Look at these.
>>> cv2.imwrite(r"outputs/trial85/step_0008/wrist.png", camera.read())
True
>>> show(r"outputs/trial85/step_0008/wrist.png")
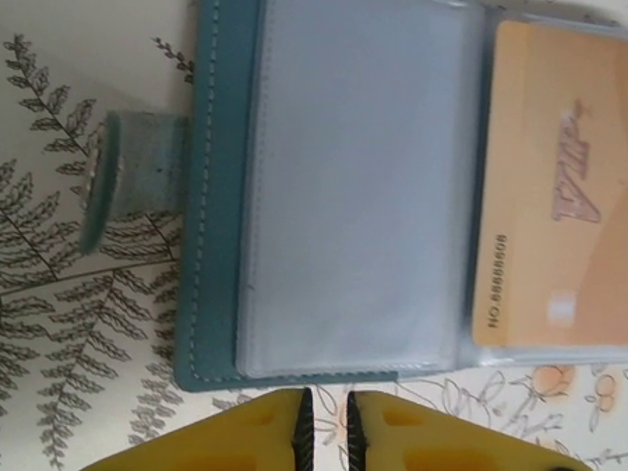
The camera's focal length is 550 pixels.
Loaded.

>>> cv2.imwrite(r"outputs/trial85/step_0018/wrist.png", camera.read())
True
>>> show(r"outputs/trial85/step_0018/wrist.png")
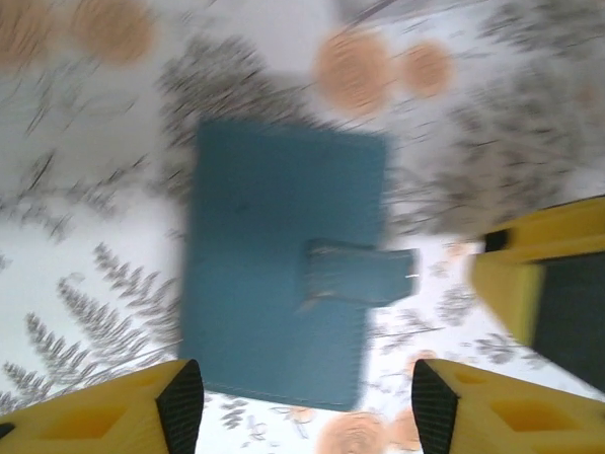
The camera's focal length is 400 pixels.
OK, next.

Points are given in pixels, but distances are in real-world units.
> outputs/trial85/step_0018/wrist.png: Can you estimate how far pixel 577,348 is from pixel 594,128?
174 mm.
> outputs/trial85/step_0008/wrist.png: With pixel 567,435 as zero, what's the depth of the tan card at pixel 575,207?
-38 mm.
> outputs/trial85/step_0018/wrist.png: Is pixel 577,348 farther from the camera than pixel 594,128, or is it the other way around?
Pixel 594,128.
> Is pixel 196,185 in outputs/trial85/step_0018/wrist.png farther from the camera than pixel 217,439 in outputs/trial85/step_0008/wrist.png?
Yes.
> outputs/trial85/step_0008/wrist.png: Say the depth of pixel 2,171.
112 mm.
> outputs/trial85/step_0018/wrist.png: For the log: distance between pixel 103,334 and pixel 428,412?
137 mm.
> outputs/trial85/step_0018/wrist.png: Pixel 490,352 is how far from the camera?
242 mm.
